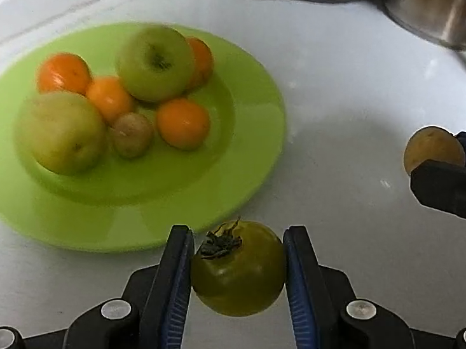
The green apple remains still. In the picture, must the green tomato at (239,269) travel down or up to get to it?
up

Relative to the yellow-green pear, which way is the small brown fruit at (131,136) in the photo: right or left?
right

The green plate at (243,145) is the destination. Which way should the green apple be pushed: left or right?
right

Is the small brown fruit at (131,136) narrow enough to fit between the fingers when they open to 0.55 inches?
No

